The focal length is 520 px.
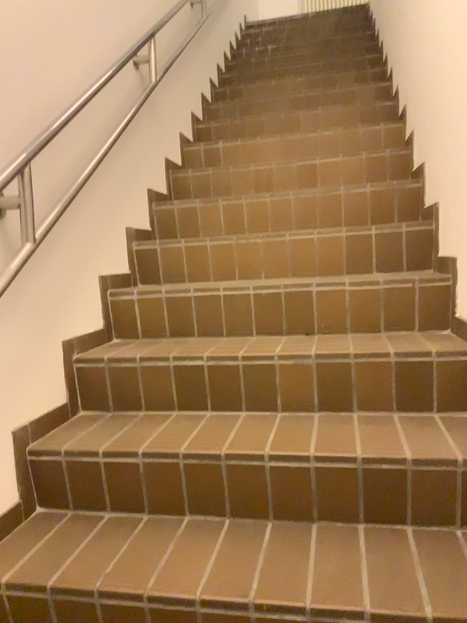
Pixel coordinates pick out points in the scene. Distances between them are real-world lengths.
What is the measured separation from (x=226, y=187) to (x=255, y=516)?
1640mm

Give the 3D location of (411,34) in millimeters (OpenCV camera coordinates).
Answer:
(752, -1139, 2184)

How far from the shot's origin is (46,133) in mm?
1536

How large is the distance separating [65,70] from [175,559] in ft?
4.81

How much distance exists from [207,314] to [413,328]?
68 centimetres

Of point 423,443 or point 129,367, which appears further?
point 129,367

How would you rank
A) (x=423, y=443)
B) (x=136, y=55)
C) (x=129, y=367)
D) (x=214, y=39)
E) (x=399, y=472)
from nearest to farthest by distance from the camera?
(x=399, y=472) < (x=423, y=443) < (x=129, y=367) < (x=136, y=55) < (x=214, y=39)

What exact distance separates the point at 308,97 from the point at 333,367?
95.5 inches

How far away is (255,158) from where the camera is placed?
107 inches

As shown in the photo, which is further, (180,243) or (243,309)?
(180,243)

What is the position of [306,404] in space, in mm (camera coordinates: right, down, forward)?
(211, 283, 1480)

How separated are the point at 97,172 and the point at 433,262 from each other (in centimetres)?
125

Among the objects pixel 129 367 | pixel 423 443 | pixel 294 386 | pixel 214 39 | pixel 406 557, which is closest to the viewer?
pixel 406 557

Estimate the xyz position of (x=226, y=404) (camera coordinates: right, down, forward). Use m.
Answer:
(-0.02, 0.29, 1.53)

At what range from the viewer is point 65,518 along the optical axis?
1342 millimetres

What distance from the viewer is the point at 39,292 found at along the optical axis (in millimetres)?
1461

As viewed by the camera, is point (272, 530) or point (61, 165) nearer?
point (272, 530)

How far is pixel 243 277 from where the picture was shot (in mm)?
1950

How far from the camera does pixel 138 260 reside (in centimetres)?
210

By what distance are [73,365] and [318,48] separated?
3.62 metres

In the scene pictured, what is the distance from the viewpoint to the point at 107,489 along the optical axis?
1330 millimetres

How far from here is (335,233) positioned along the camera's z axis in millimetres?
2064

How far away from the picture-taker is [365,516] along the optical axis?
1213 millimetres
